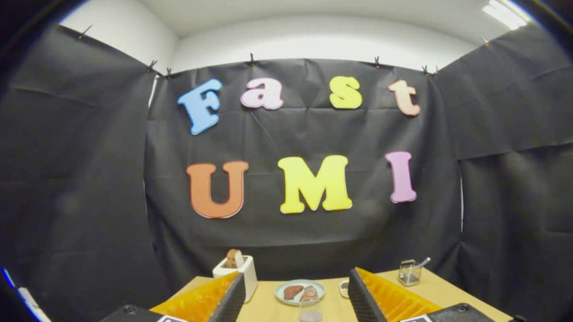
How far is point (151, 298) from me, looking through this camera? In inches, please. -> 27.2 inches
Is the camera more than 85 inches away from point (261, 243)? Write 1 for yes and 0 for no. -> 0
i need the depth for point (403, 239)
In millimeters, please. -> 937 millimeters
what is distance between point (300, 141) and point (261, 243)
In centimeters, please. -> 59.6 centimeters
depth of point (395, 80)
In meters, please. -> 1.202 meters
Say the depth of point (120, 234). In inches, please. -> 27.5 inches
